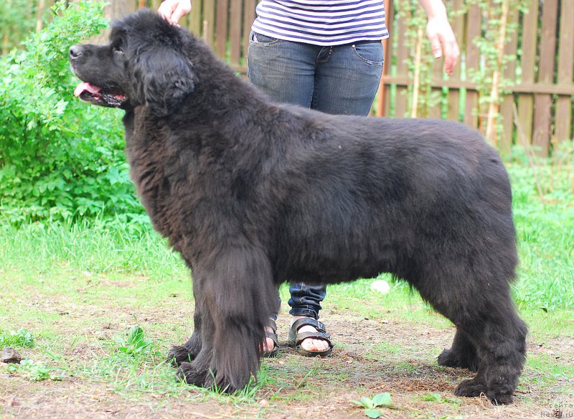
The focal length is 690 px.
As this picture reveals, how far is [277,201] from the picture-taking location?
317 cm

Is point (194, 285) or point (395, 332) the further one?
point (395, 332)

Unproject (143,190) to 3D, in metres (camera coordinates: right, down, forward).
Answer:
(-0.68, -0.09, 3.27)

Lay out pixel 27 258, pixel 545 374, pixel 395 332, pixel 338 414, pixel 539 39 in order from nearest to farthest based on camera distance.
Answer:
pixel 338 414 < pixel 545 374 < pixel 395 332 < pixel 27 258 < pixel 539 39

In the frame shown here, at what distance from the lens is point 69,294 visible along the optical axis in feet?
16.1

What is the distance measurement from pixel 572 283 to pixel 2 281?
4.33 meters

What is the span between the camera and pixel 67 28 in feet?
19.2

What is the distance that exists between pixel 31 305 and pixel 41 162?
1998 millimetres

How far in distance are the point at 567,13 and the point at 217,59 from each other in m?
7.78

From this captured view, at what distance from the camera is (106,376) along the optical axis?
10.8ft

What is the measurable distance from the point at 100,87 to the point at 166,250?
109 inches

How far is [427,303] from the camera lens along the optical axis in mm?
3418

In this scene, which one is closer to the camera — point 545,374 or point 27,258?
point 545,374

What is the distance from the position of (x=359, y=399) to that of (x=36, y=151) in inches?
163

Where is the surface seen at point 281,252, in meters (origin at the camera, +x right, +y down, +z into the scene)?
(-0.03, 0.21, 3.29)

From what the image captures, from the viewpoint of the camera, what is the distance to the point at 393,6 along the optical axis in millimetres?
10539

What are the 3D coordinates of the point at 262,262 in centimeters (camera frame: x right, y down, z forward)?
(-11, 24, 317)

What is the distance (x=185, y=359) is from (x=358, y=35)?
2048 millimetres

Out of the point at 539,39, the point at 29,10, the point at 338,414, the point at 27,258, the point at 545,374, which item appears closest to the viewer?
the point at 338,414

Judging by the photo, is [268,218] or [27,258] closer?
[268,218]

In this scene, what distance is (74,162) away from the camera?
623 centimetres

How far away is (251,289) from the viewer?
3.14 metres

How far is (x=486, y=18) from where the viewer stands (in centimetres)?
956
